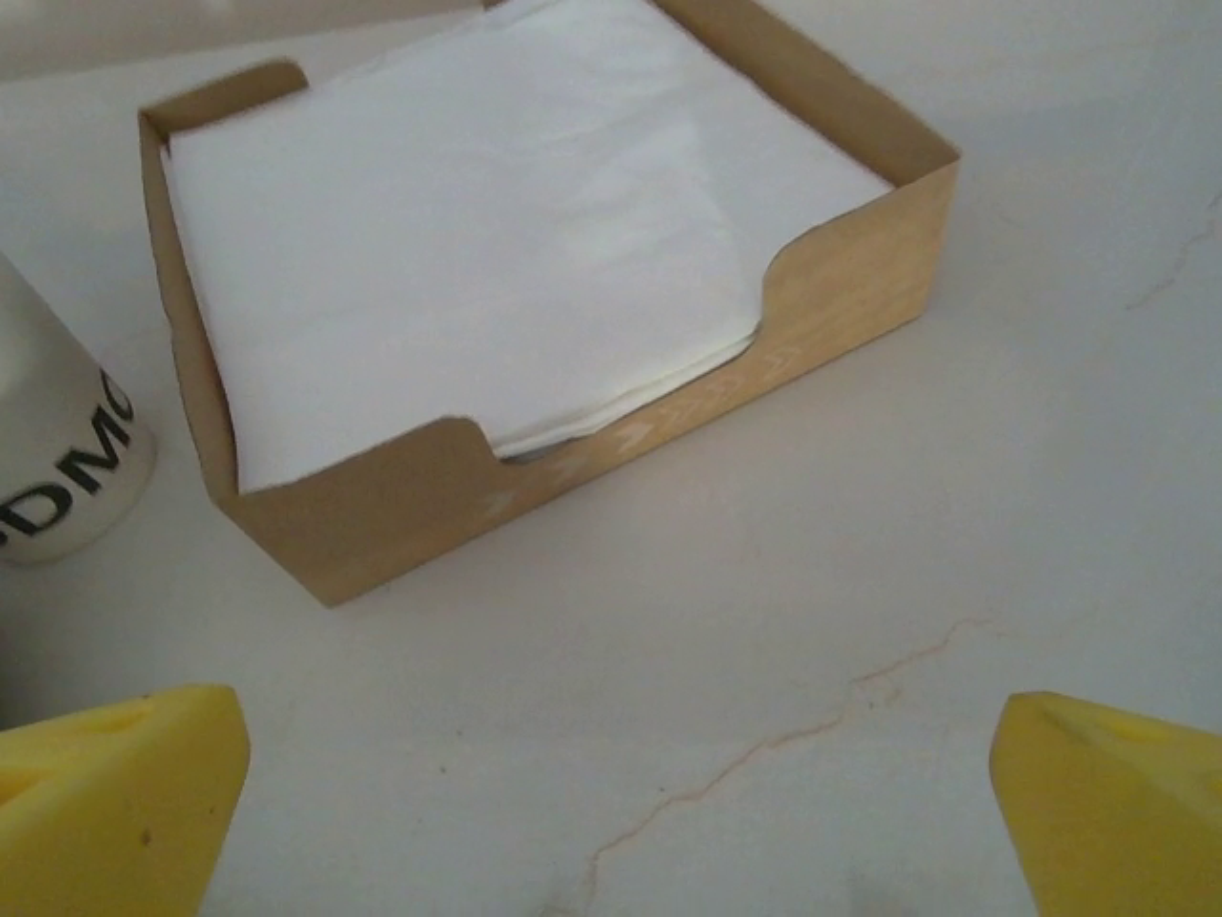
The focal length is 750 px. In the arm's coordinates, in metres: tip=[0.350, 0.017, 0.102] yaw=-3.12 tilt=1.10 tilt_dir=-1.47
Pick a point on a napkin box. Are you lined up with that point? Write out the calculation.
Napkin box: pixel (841, 287)
Spot straight below the gripper: (672, 842)
Offset right in the picture ≈ 0.055 m
Offset up in the picture ≈ 0.133 m
Picture right, in the arm's axes = (cos(yaw), sin(yaw)) = (cos(-3.12), sin(-3.12)) = (-1.000, -0.022)
Picture up, in the arm's axes = (-sin(yaw), cos(yaw)) = (0.022, -1.000)
Move = offset right × picture right + offset up × picture up = 0.055 × (-1.000, -0.022) + 0.133 × (0.022, -1.000) = (-0.052, -0.134) m
Target = tip + move = (0.350, 0.017) + (-0.052, -0.134) = (0.298, -0.117) m
Distance to move = √((-0.052)² + (-0.134)²) = 0.144 m
Lined up (within 0.02 m)? 0.144 ≥ 0.02, so no
